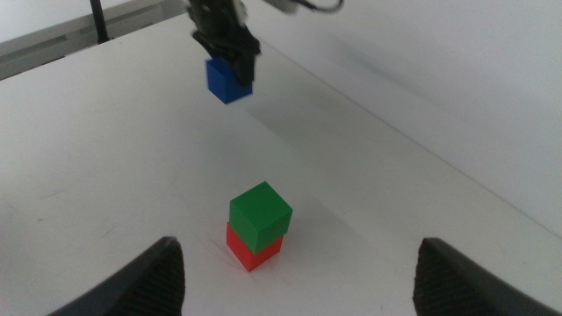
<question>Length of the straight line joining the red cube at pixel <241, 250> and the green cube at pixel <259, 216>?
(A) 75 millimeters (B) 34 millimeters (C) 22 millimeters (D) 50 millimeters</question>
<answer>A</answer>
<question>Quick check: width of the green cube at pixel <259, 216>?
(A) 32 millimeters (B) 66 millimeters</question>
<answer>B</answer>
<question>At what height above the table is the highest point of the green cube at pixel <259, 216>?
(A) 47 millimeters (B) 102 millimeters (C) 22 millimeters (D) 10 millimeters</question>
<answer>B</answer>
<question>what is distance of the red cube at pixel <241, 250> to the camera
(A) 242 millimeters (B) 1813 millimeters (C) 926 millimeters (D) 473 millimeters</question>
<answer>D</answer>
